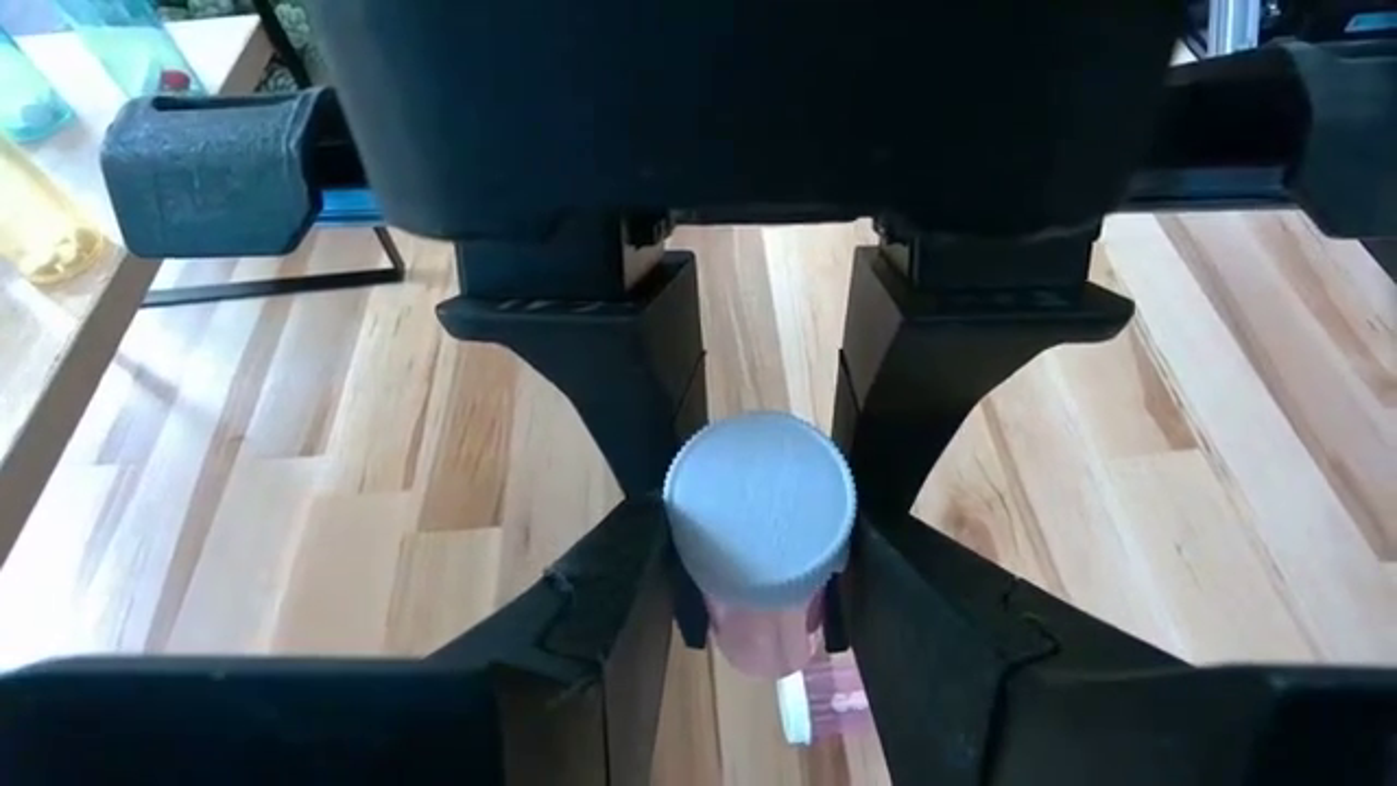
The white cap at (758, 483) is roughly 1.0 inches across.
Measured from the camera, the yellow bottle is 7.9 inches away.
